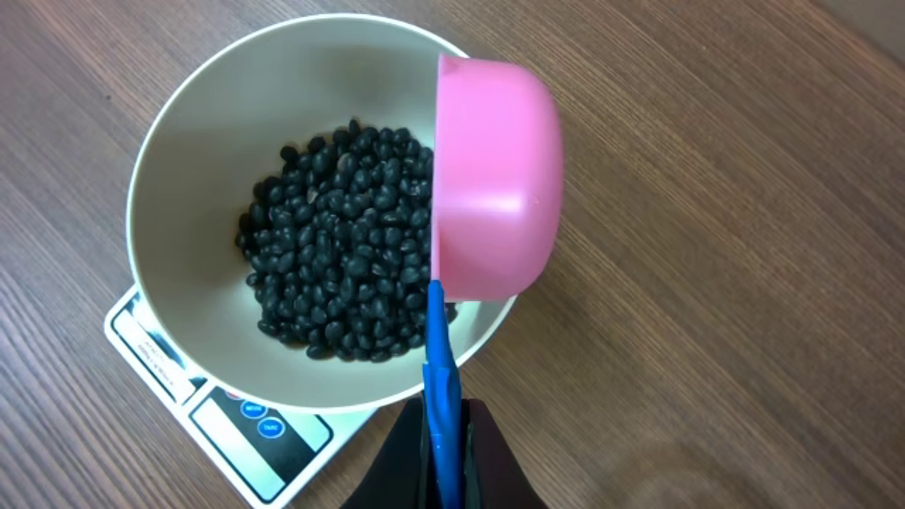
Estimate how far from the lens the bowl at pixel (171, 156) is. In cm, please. 19.9 cm
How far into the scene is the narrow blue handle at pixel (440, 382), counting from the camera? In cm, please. 7.9 cm
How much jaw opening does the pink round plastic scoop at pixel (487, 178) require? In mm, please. 37 mm
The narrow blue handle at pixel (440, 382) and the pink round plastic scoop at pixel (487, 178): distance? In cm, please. 6.4 cm
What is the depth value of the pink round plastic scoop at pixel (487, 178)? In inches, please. 4.9 in
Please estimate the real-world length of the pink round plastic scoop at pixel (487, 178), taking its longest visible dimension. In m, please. 0.071 m
